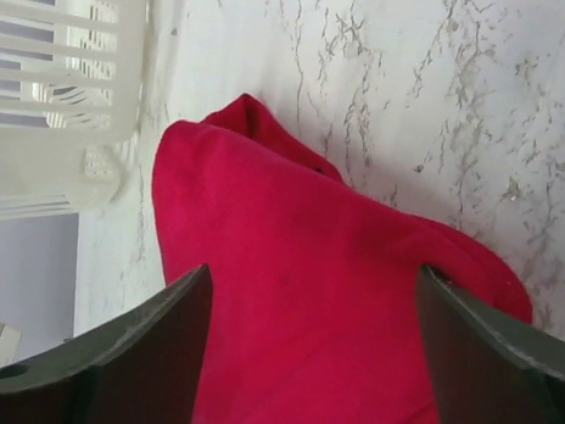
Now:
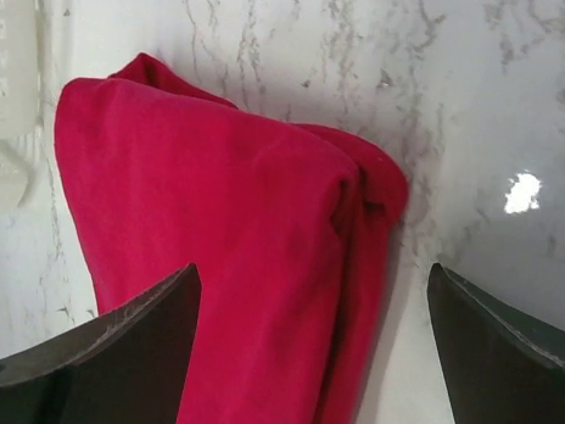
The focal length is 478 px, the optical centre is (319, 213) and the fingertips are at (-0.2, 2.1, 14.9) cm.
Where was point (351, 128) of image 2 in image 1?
[466, 229]
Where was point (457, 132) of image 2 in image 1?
out of view
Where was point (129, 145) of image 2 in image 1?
[229, 208]
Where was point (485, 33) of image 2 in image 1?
out of view
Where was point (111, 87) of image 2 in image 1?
[213, 137]
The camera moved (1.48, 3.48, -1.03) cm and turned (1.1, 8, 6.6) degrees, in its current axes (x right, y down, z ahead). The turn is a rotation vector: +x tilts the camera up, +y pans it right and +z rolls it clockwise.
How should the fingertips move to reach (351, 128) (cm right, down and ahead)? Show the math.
In image 1: (466, 229)
Lens distortion: small
Corrected for the turn = (466, 229) rotated by (-1.1, -8, -6.6) degrees = (397, 225)
Shift in y = 225 - 128 = 97 px
Pixels from centre = 225 - 213 = 12 px
Depth = (focal length * move down - pixels from centre * move ahead) / shift = (478 * 3.48 - 12 * (-1.03)) / 97 = (1663.44 - (-12.36)) / 97 = 1675.8 / 97 = 17.3 cm
Right of the camera = (x - centre x) * depth / focal length = (351 - 319) * 17.3 / 478 = 1.2 cm
Down from the camera = (y - centre y) * depth / focal length = (128 - 213) * 17.3 / 478 = -3.1 cm
Offset = (right, down, depth) - fingertips = (1.2, -3.1, 17.3) - (-0.2, 2.1, 14.9) = (1.4, -5.2, 2.4) cm
Between the fingers? no
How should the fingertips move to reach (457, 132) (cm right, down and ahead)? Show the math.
In image 1: out of view, so can't triangulate
Depth ~ 14.3 cm
Right of the camera = (x - centre x) * depth / focal length = (457 - 319) * 14.3 / 478 = 4.1 cm
Down from the camera = (y - centre y) * depth / focal length = (132 - 213) * 14.3 / 478 = -2.4 cm
Offset = (right, down, depth) - fingertips = (4.1, -2.4, 14.3) - (-0.2, 2.1, 14.9) = (4.3, -4.5, -0.6) cm
Between the fingers? no
